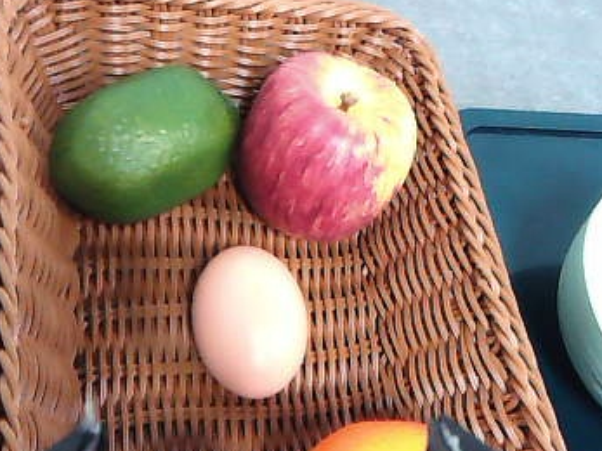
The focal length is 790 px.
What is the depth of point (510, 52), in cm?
47.5
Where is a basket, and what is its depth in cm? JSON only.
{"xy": [80, 299], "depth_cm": 31.2}
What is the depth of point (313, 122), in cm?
30.0
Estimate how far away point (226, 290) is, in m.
0.30
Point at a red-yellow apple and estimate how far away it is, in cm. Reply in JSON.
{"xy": [330, 129], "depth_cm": 29.9}
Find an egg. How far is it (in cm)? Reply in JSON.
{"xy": [248, 311], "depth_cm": 29.3}
